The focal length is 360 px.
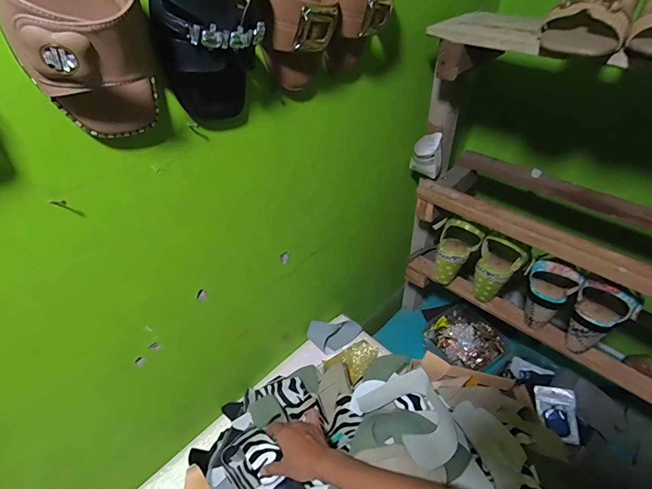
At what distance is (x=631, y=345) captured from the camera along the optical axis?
943mm

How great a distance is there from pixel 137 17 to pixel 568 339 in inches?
30.30

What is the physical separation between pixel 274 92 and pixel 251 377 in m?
0.524

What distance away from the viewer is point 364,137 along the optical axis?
64.8 centimetres

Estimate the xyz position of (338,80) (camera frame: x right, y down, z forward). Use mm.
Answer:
(18, -231, 512)

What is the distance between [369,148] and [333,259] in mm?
235

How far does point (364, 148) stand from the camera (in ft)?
2.183

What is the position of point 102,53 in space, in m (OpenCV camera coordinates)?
(-0.159, -0.136, 0.258)

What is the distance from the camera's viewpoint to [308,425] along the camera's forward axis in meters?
0.574

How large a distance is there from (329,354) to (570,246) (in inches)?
19.12

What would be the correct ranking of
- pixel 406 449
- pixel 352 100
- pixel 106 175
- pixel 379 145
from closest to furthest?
1. pixel 106 175
2. pixel 406 449
3. pixel 352 100
4. pixel 379 145

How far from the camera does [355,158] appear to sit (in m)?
0.666

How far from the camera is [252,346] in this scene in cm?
68.1

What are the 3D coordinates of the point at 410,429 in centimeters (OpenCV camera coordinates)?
(12.8, 28.0, 54.9)

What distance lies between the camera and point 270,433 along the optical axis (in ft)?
1.946

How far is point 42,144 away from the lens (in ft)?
0.994

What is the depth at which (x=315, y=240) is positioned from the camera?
0.675 metres

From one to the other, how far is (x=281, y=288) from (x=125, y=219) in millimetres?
315

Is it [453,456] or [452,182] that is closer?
[453,456]

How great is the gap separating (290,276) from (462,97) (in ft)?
2.094

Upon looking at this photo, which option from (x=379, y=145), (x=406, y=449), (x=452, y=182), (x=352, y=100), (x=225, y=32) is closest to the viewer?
(x=225, y=32)

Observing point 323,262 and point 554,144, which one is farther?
point 554,144

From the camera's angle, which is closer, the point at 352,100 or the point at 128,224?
the point at 128,224
